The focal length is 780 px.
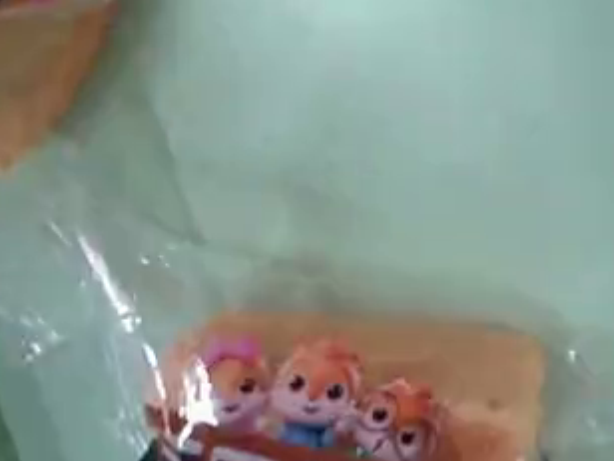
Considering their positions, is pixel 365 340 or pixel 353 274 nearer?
pixel 365 340

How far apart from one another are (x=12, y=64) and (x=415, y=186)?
7.9 centimetres

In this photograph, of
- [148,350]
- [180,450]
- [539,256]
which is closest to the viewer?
[180,450]

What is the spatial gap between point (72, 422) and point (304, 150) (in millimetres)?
102

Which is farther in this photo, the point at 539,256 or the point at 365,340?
the point at 539,256

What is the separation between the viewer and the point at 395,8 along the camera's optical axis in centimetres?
14.4

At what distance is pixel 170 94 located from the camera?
167 millimetres

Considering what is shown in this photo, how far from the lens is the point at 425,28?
143 mm

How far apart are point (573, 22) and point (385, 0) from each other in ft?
0.114

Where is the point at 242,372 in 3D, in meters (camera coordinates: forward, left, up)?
(0.125, 0.010, -0.022)

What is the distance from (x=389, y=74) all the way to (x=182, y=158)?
0.050 m

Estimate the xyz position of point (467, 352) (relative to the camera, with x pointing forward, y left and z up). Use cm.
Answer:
(12.4, -2.6, -2.0)

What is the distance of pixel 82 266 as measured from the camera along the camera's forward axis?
0.190m

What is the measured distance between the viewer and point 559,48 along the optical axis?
0.448 feet

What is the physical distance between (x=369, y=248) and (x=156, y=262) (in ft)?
0.169

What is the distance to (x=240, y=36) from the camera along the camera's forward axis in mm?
157

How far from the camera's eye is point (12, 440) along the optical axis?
0.219 meters

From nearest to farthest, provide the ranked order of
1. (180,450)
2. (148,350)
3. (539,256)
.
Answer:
(180,450) → (539,256) → (148,350)

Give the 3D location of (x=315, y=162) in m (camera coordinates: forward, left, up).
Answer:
(0.161, -0.002, 0.014)

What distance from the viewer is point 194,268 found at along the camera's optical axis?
0.180 metres

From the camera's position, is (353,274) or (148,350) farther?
(148,350)

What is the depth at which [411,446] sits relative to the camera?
0.113 meters
